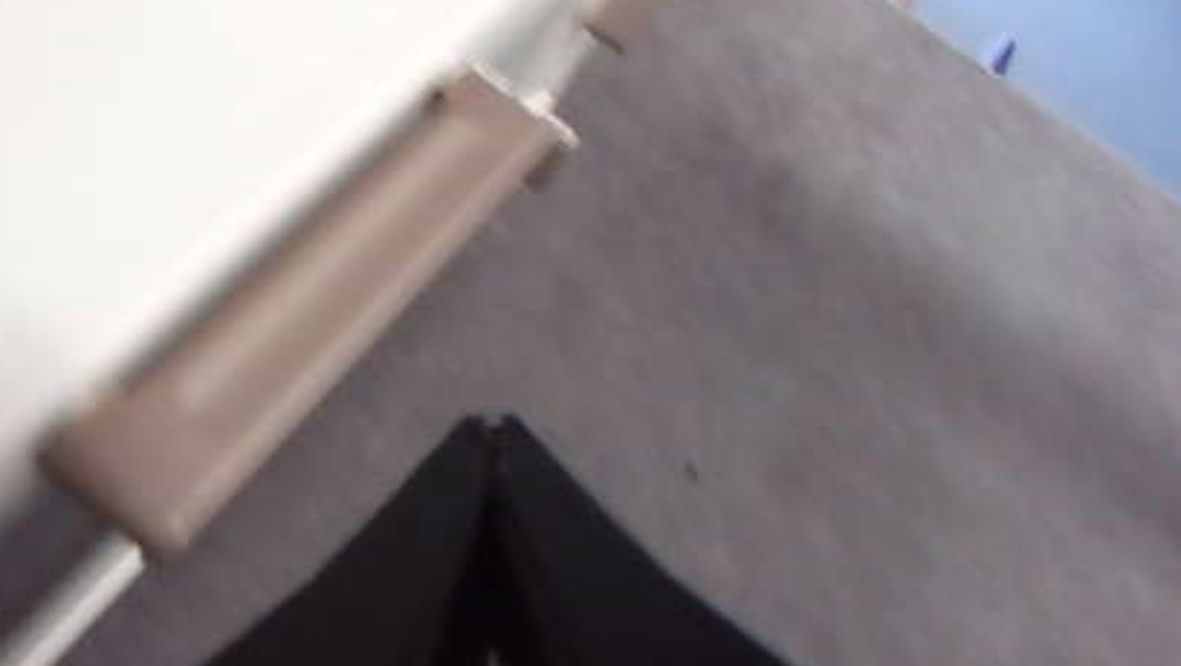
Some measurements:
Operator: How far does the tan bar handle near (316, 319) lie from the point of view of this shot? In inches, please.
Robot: roughly 9.9 in
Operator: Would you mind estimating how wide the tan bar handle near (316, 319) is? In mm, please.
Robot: roughly 27 mm
